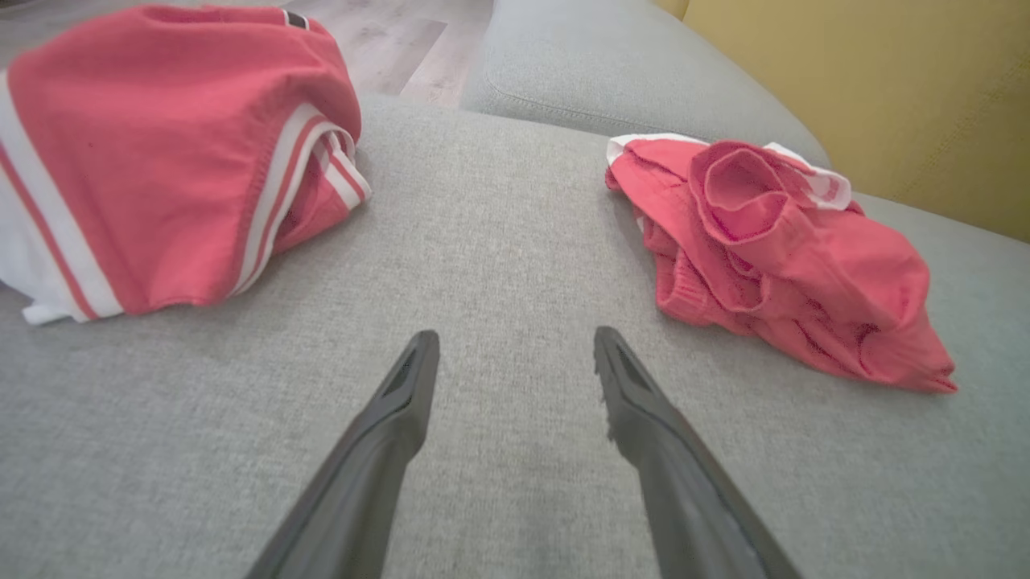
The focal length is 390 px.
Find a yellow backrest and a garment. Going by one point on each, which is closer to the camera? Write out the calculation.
Yellow backrest: at (899, 75), depth ≈ 52.7 cm
Garment: at (781, 266), depth ≈ 15.3 cm
Compare the depths: 15.3 < 52.7
Answer: garment
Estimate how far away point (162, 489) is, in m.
0.114
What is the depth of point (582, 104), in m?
0.507
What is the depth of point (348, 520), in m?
0.061
